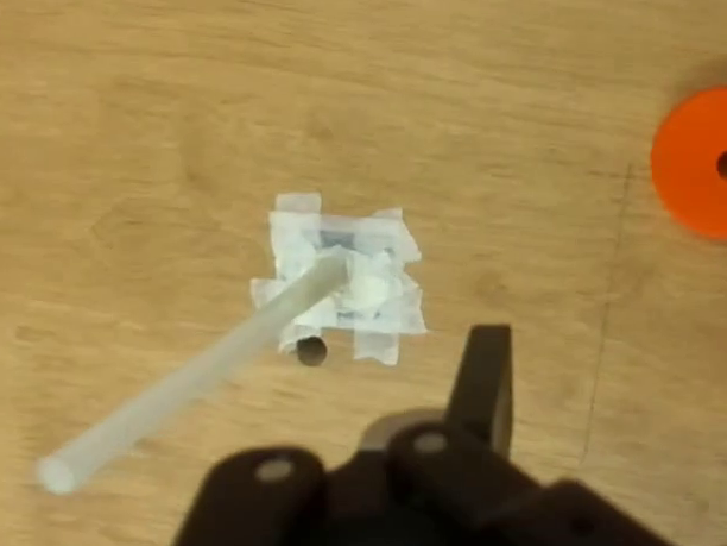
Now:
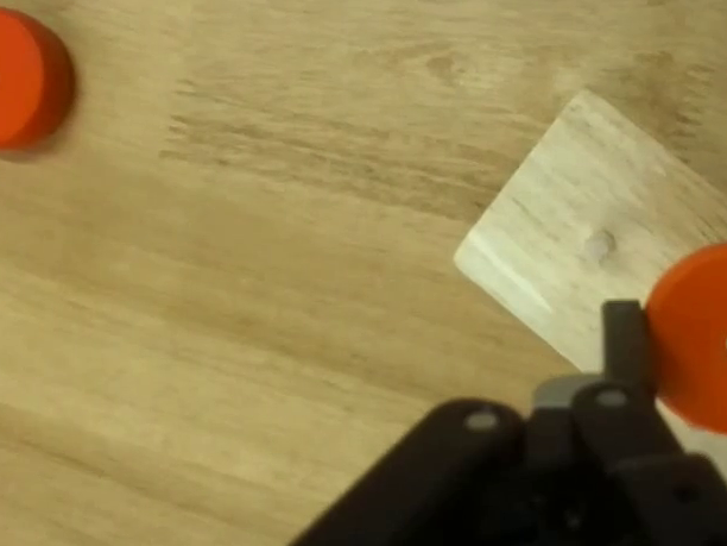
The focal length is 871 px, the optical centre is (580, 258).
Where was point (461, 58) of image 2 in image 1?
out of view
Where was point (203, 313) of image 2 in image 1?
out of view
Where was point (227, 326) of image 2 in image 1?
out of view
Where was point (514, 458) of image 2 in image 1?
on the gripper
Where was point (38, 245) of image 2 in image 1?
out of view
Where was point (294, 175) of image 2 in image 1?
out of view
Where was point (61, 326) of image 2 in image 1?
out of view
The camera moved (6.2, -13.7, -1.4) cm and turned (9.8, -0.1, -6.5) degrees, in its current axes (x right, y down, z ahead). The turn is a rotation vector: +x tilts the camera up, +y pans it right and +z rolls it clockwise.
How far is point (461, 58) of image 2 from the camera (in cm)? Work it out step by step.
In image 1: out of view, so can't triangulate
Estimated depth ≈ 22.2 cm
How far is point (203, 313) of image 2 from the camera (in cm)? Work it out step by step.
In image 1: out of view, so can't triangulate
Estimated depth ≈ 23.5 cm
